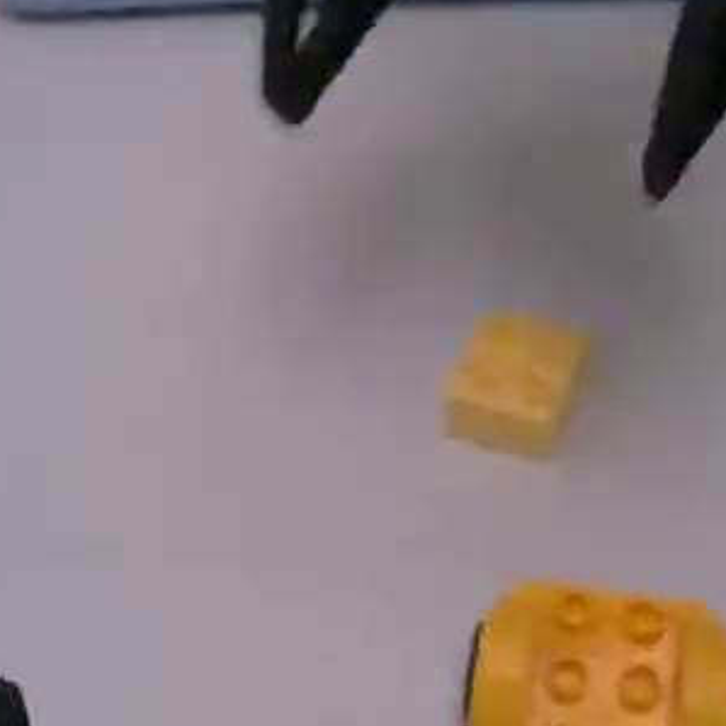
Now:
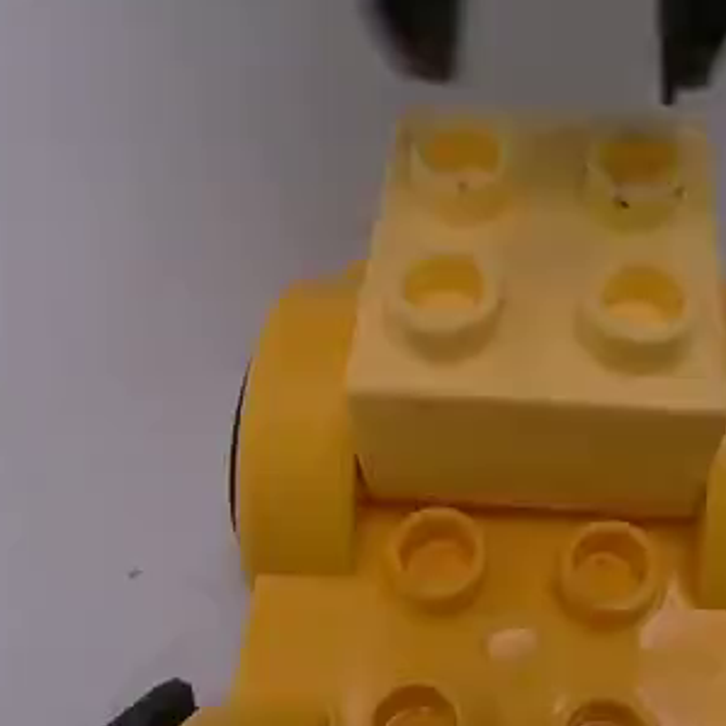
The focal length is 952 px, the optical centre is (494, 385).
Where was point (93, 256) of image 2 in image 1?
[335, 568]
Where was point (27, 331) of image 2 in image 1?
[307, 615]
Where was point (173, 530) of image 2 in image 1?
out of view
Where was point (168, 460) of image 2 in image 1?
[393, 687]
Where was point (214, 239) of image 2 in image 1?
[400, 555]
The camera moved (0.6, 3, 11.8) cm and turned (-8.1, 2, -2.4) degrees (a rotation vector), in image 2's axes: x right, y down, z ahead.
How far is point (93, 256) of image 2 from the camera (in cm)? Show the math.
Same point in image 1: (335, 568)
Lens distortion: small
Without the rotation = (335, 568) rotated by (8.1, -2, 2.4) degrees = (299, 425)
Shift in x = 299 - 93 = 206 px
Pixels from centre = 299 - 494 = -195 px
Depth = (focal length · move right - pixels from centre · move ahead) / shift = (952 · 0.6 - (-195) · 11.8) / 206 = (571.2 - (-2301)) / 206 = 2872.2 / 206 = 13.9 cm
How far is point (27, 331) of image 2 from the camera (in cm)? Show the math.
Same point in image 1: (307, 615)
Lens distortion: small
Without the rotation = (307, 615) rotated by (8.1, -2, 2.4) degrees = (270, 469)
Shift in x = 270 - 27 = 243 px
Pixels from centre = 270 - 494 = -224 px
Depth = (focal length · move right - pixels from centre · move ahead) / shift = (952 · 0.6 - (-224) · 11.8) / 243 = (571.2 - (-2643.2)) / 243 = 3214.4 / 243 = 13.2 cm
